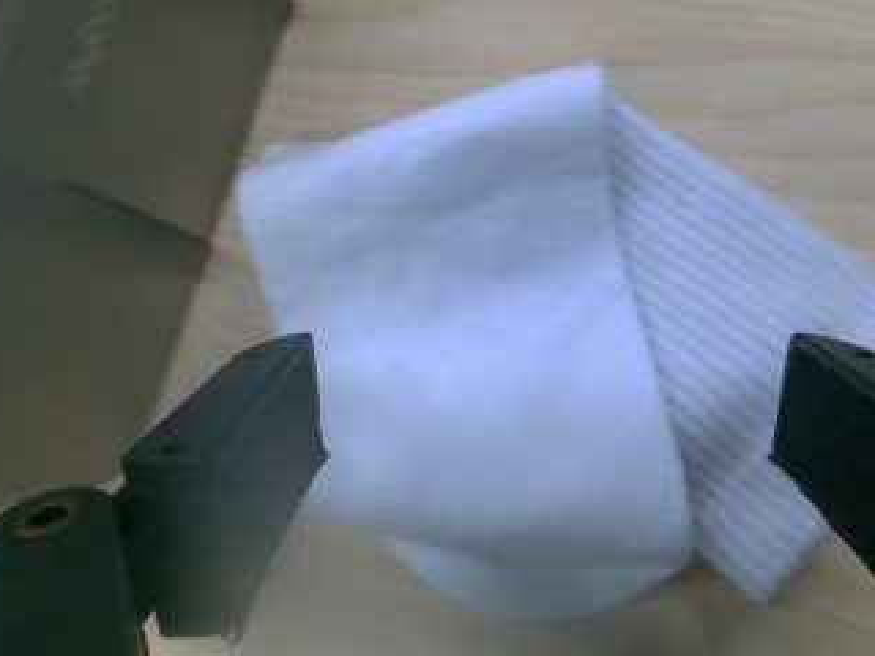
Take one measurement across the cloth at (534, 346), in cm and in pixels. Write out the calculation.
Real size ≈ 14.4 cm
Edges: (265, 157), (813, 542)
Size in the image = √((813 - 265)² + (542 - 157)²) = 670 px
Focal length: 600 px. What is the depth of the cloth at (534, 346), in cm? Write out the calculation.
Distance = focal length · real size / size in the image = 600 · 14.4 / 670 = 12.9 cm
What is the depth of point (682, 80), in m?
0.146
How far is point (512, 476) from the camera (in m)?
0.125
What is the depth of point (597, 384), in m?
0.128
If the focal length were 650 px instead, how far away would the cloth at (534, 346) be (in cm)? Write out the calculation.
Distance = focal length · real size / size in the image = 650 · 14.4 / 670 = 14.0 cm
